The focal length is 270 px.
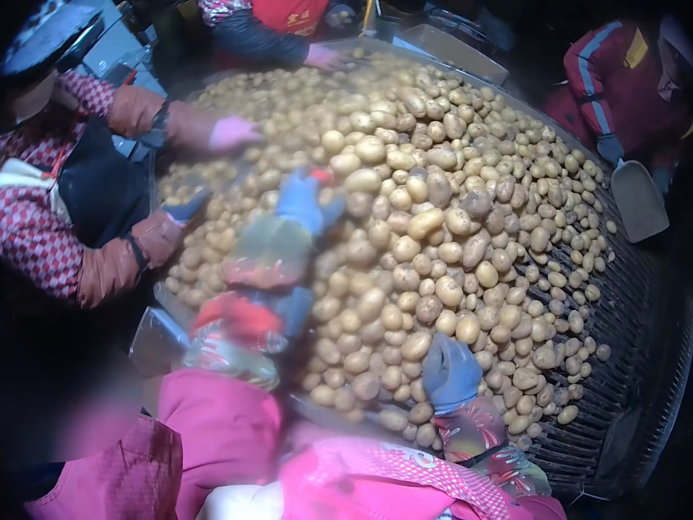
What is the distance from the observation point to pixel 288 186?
405 millimetres

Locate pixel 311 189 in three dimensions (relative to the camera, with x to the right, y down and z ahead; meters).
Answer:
(-0.053, -0.107, 0.393)

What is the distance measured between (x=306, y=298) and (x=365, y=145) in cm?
28.1

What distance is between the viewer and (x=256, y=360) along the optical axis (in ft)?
0.87

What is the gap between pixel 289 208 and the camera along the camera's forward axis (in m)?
0.38

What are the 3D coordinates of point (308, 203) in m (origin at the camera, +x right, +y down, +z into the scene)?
(-0.056, -0.082, 0.384)

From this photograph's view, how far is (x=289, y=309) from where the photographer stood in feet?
1.11

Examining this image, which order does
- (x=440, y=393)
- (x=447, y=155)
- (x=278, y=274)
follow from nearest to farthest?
(x=278, y=274) → (x=440, y=393) → (x=447, y=155)

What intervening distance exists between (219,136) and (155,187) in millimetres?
241

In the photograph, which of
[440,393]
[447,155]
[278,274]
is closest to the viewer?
[278,274]

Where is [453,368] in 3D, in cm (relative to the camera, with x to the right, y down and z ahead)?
(16.1, 16.3, 35.4)

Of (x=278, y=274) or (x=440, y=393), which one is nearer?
(x=278, y=274)

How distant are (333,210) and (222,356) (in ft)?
0.86

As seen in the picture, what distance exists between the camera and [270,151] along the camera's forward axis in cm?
54.8

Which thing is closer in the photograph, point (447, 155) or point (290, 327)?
point (290, 327)

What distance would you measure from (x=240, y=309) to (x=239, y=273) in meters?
0.04

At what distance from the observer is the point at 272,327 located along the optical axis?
309mm

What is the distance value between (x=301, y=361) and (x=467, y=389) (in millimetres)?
297

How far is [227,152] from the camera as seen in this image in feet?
1.94

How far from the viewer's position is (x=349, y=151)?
45.8cm

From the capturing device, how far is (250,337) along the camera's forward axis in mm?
284

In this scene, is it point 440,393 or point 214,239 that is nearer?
point 440,393

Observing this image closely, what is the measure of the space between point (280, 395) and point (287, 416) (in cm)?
4.5
